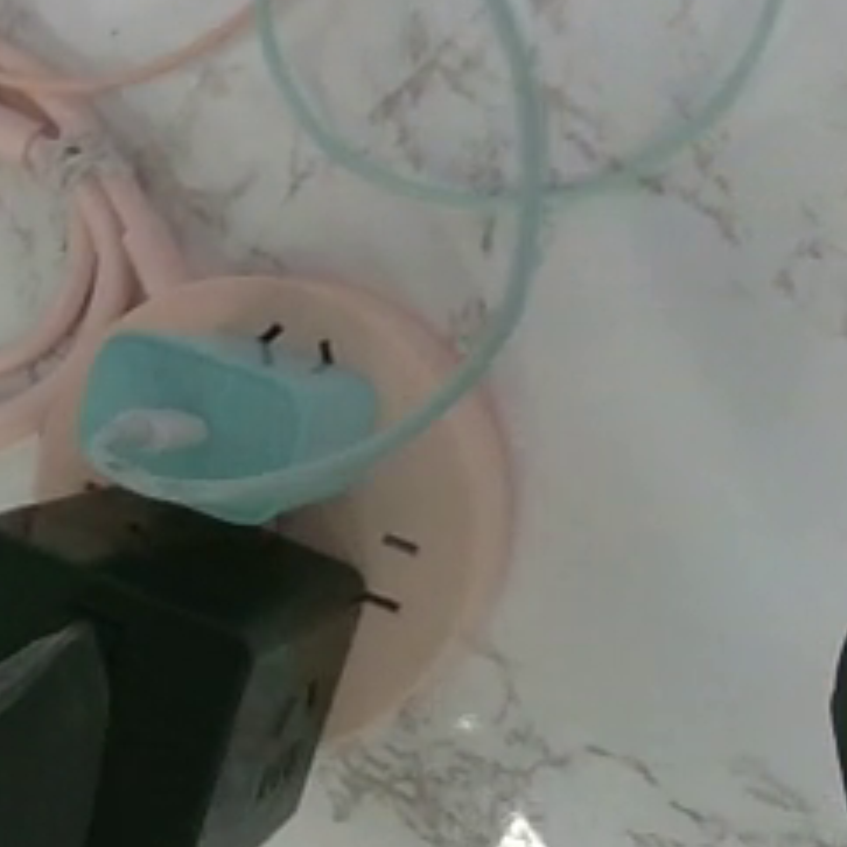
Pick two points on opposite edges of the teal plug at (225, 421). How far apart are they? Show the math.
Actual size: about 4.8 cm
Endpoints: (84, 393), (348, 446)
Size in the image = sqrt((348 - 84)^2 + (446 - 393)^2) = 269 px
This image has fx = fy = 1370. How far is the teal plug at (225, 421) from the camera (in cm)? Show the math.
Depth = focal length * actual size / size in the image = 1370 * 4.8 / 269 = 24.4 cm
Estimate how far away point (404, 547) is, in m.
0.296
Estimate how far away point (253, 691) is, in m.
0.230
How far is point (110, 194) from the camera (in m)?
0.304
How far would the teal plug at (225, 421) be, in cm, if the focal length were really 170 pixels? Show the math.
Depth = focal length * actual size / size in the image = 170 * 4.8 / 269 = 3.0 cm
